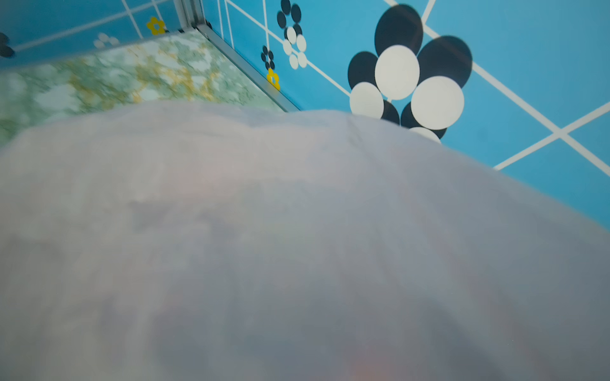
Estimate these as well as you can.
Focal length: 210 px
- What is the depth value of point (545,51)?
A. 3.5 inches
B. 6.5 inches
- B.
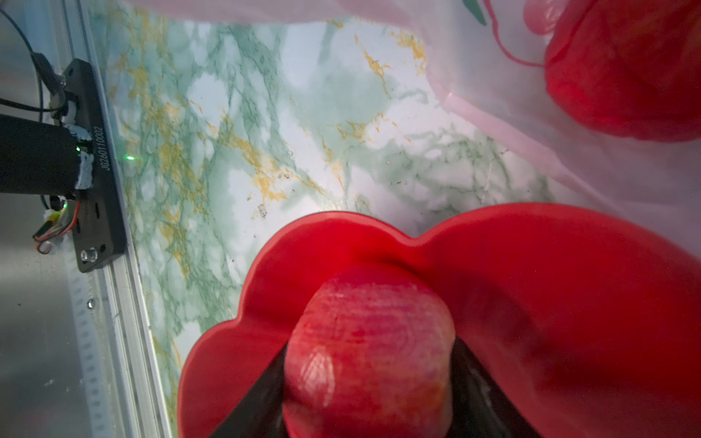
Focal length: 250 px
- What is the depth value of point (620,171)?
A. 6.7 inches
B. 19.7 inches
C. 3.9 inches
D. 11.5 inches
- C.
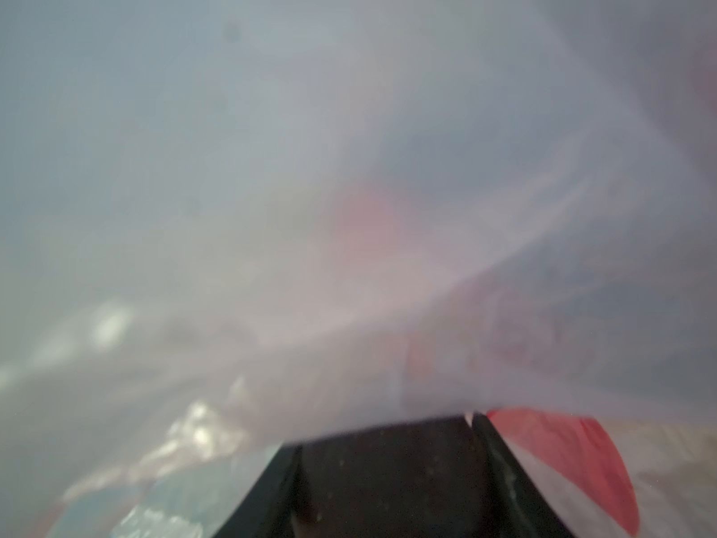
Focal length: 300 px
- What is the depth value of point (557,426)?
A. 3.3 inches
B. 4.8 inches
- B.
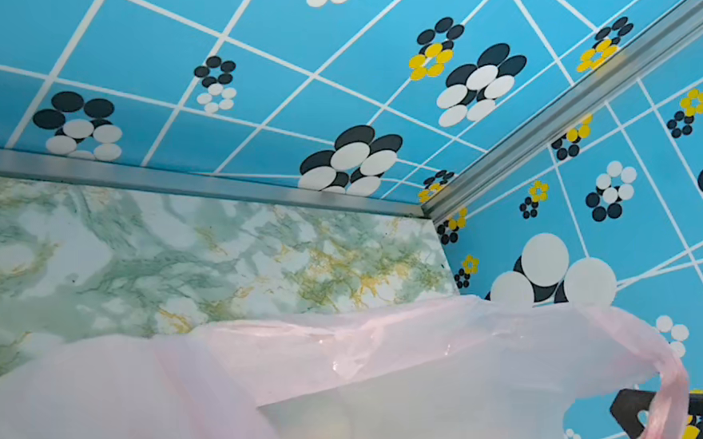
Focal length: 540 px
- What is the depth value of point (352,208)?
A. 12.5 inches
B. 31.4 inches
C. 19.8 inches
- B.
